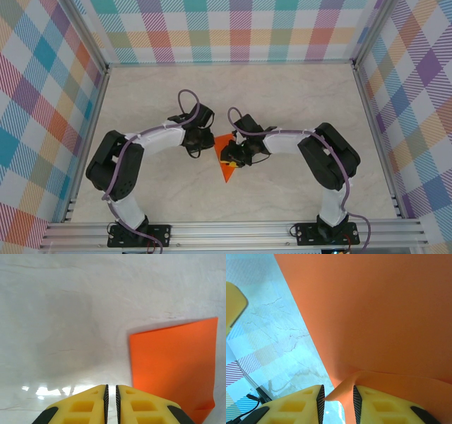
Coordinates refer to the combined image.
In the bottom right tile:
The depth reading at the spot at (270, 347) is 17.7 centimetres.
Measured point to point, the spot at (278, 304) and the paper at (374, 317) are 8.7 centimetres apart.
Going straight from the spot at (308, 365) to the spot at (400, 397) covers 8.1 centimetres.
